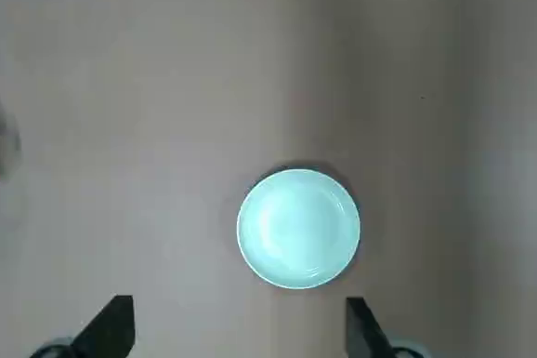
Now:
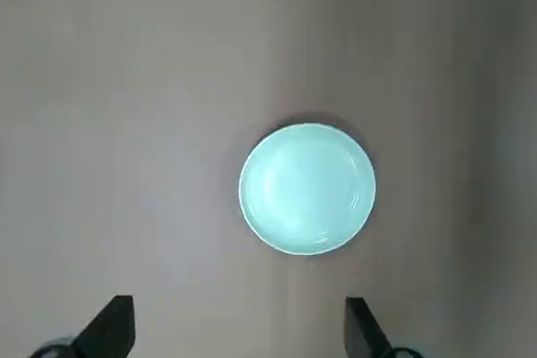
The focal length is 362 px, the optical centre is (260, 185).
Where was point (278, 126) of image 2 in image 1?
[272, 172]
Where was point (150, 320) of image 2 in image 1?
[154, 354]
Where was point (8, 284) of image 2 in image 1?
[22, 319]
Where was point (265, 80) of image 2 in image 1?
[259, 132]
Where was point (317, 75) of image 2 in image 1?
[305, 127]
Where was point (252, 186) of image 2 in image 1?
[249, 225]
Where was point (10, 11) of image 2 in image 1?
[42, 77]
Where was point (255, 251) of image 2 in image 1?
[252, 286]
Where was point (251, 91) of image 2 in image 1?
[247, 142]
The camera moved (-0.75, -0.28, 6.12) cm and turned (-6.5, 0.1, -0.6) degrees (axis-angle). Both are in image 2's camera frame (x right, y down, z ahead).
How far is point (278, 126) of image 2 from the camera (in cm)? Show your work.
Match in image 1: (272, 172)
Lens distortion: small
Without the rotation = (272, 172) rotated by (6.5, -0.1, 0.6) degrees = (272, 131)
Parallax in x = 272 − 278 = -6 px, too small to triangulate
Depth by eye ≈ 52.4 cm
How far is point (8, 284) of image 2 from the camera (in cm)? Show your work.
Match in image 1: (22, 319)
Lens distortion: small
Without the rotation = (22, 319) rotated by (6.5, -0.1, 0.6) degrees = (28, 272)
Parallax in x = 28 − 8 = 20 px
Pixels from centre = 28 − 260 = -232 px
Depth = (focal length × move right − pixels from centre × move ahead) / parallax = (362 × (-0.75) − (-232) × 6.12) / 20 = (-271.5 − (-1419.84)) / 20 = 1148.34 / 20 = 57.4 cm
